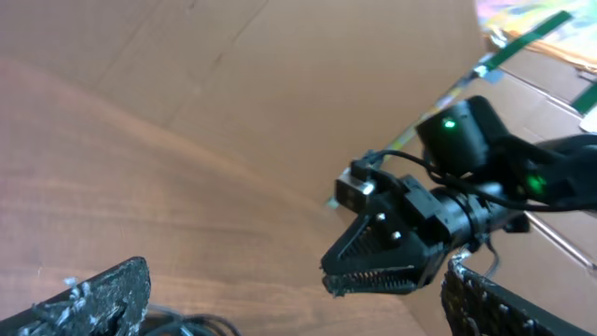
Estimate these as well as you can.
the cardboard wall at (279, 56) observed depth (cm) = 67.0
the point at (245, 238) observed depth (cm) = 54.8
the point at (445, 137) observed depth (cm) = 29.3
